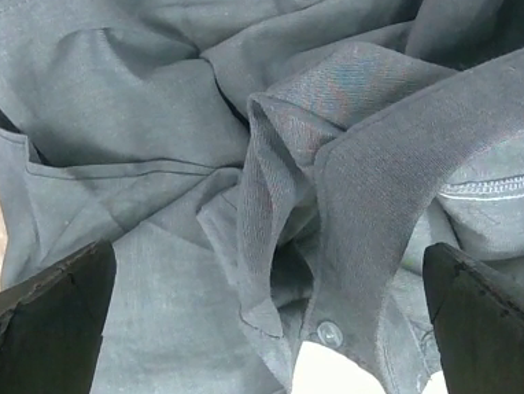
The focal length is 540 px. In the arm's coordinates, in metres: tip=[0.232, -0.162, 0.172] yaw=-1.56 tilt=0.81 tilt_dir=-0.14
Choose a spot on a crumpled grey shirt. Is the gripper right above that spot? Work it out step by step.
Crumpled grey shirt: pixel (233, 133)
Where the gripper would land: (255, 239)
Error right in the image ~ 0.000 m
Error up in the image ~ 0.039 m
Image right, in the arm's axes = (cos(yaw), sin(yaw)) = (cos(-1.56), sin(-1.56)) = (0.011, -1.000)
Image up, in the arm's axes = (-sin(yaw), cos(yaw)) = (1.000, 0.011)
Move = error right * image right + error up * image up = 0.000 * (0.011, -1.000) + 0.039 * (1.000, 0.011) = (0.039, 0.000) m
New position = tip + move = (0.232, -0.162) + (0.039, 0.000) = (0.271, -0.162) m
Distance to move = sqrt(0.039**2 + 0.000**2) = 0.039 m
Lined up (within 0.02 m)? 0.039 >= 0.02, so no
